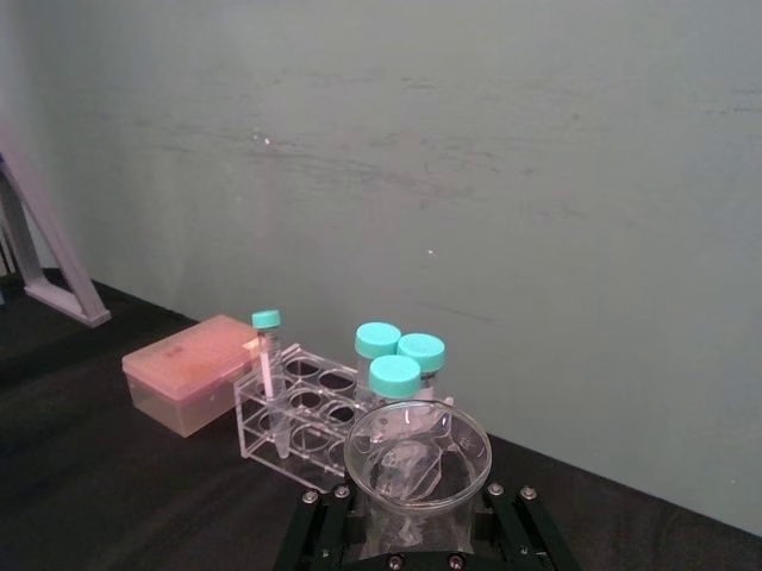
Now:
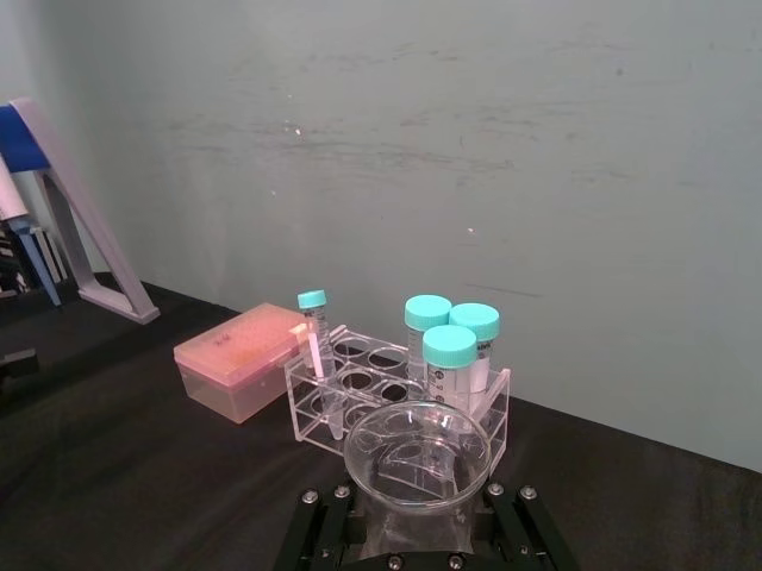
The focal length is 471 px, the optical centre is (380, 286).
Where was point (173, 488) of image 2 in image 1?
[111, 502]
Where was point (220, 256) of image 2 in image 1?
[180, 257]
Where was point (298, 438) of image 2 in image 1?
[243, 455]
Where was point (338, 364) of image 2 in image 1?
[288, 384]
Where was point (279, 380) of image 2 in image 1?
[228, 395]
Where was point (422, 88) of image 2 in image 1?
[391, 111]
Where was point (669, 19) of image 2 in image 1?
[622, 74]
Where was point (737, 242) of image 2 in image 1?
[672, 283]
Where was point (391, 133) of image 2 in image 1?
[358, 152]
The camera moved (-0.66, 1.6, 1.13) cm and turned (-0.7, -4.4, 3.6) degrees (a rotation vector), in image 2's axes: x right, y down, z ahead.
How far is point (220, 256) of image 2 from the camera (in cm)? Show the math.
Match in image 1: (180, 257)
Lens distortion: small
Corrected for the turn = (180, 257) rotated by (0.7, 4.4, -3.6) degrees = (220, 263)
Disparity in y = 263 − 256 = 7 px, too small to triangulate
Depth ≈ 106.4 cm
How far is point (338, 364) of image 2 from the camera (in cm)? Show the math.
Match in image 1: (288, 384)
Lens distortion: small
Corrected for the turn = (288, 384) rotated by (0.7, 4.4, -3.6) degrees = (331, 381)
Disparity in y = 381 − 364 = 17 px
Pixels from centre = 381 − 286 = 95 px
Depth = (focal length × move down − pixels from centre × move ahead) ÷ disparity = (471 × 1.6 − 95 × 1.13) ÷ 17 = (753.6 − 107.35) ÷ 17 = 646.25 ÷ 17 = 38.0 cm
